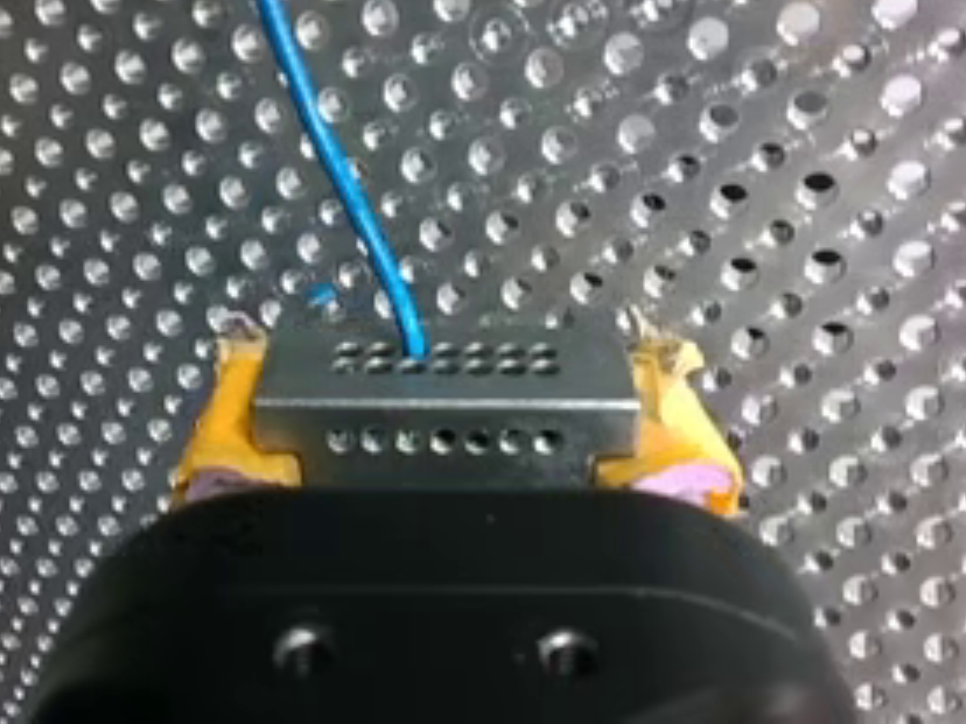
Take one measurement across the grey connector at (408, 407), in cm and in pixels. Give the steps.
Physical size ≈ 4.2 cm
Endpoints: (257, 410), (638, 404)
Size in pixels = √((638 - 257)² + (410 - 404)²) = 381 px
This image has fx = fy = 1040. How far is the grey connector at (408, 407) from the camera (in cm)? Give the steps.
Depth = focal length · physical size / size in pixels = 1040 · 4.2 / 381 = 11.5 cm
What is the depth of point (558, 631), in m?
0.075
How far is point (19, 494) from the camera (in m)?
0.406
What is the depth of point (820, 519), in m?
0.294
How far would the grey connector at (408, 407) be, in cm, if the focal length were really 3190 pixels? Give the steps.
Depth = focal length · physical size / size in pixels = 3190 · 4.2 / 381 = 35.2 cm
